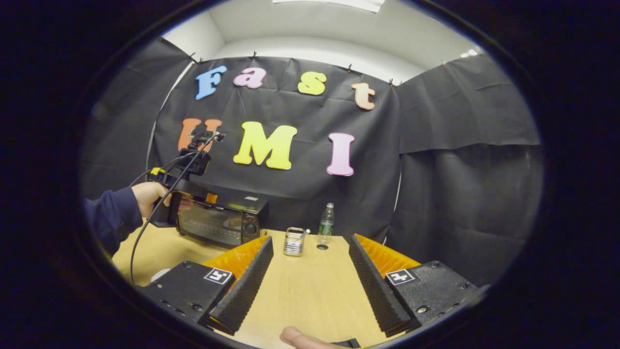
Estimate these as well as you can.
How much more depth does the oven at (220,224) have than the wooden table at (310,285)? 9.3 cm
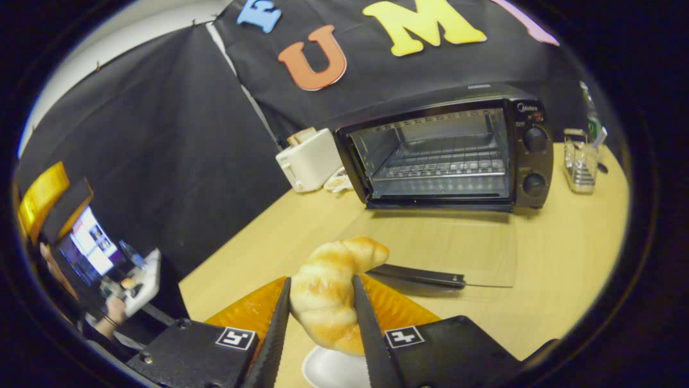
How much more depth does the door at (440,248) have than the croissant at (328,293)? 19.0 cm
